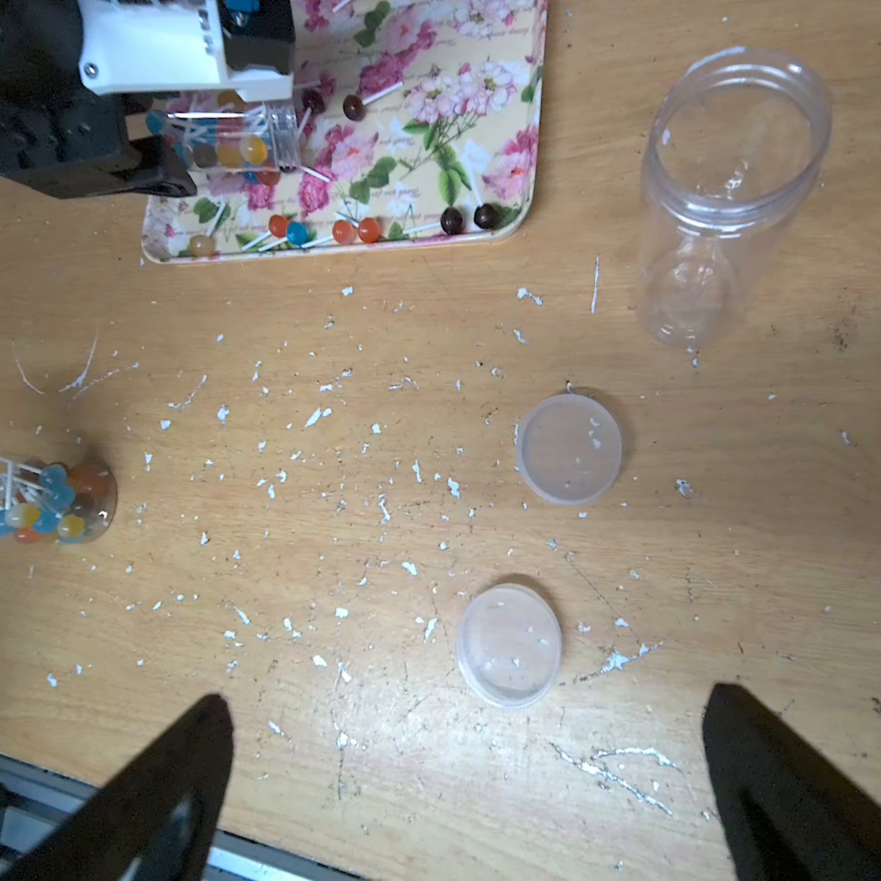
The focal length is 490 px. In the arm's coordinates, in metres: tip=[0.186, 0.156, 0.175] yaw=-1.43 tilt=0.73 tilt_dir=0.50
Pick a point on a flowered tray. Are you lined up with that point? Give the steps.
Flowered tray: at (444, 144)
Where the gripper would land if lowered vertically: (561, 613)
Offset right in the image: about -0.065 m
Offset up in the image: about 0.268 m
Image right, in the arm's axes = (cos(yaw), sin(yaw)) = (cos(-1.43), sin(-1.43)) = (0.140, -0.990)
Image up, in the arm's axes = (-sin(yaw), cos(yaw)) = (0.990, 0.140)
Move = offset right * image right + offset up * image up = -0.065 * (0.140, -0.990) + 0.268 * (0.990, 0.140) = (0.256, 0.102) m
New position = tip + move = (0.186, 0.156) + (0.256, 0.102) = (0.442, 0.258) m
Distance to move = sqrt(0.256^2 + 0.102^2) = 0.276 m
Lined up (within 0.02 m)? 0.276 >= 0.02, so no
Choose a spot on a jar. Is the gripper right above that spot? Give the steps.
Jar: at (718, 123)
Where the gripper would land if lowered vertically: (561, 613)
Offset right in the image: about 0.068 m
Offset up in the image: about 0.158 m
Image right, in the arm's axes = (cos(yaw), sin(yaw)) = (cos(-1.43), sin(-1.43)) = (0.140, -0.990)
Image up, in the arm's axes = (-sin(yaw), cos(yaw)) = (0.990, 0.140)
Move = offset right * image right + offset up * image up = 0.068 * (0.140, -0.990) + 0.158 * (0.990, 0.140) = (0.166, -0.045) m
New position = tip + move = (0.186, 0.156) + (0.166, -0.045) = (0.352, 0.111) m
Distance to move = sqrt(0.166^2 + (-0.045)^2) = 0.172 m
Lined up (within 0.02 m)? 0.172 >= 0.02, so no
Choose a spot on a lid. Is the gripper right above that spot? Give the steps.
Lid: at (566, 442)
Where the gripper would land if lowered vertically: (561, 613)
Offset right in the image: about 0.006 m
Offset up in the image: about 0.083 m
Image right, in the arm's axes = (cos(yaw), sin(yaw)) = (cos(-1.43), sin(-1.43)) = (0.140, -0.990)
Image up, in the arm's axes = (-sin(yaw), cos(yaw)) = (0.990, 0.140)
Move = offset right * image right + offset up * image up = 0.006 * (0.140, -0.990) + 0.083 * (0.990, 0.140) = (0.083, 0.006) m
New position = tip + move = (0.186, 0.156) + (0.083, 0.006) = (0.269, 0.162) m
Distance to move = sqrt(0.083^2 + 0.006^2) = 0.083 m
Lined up (within 0.02 m)? 0.083 >= 0.02, so no
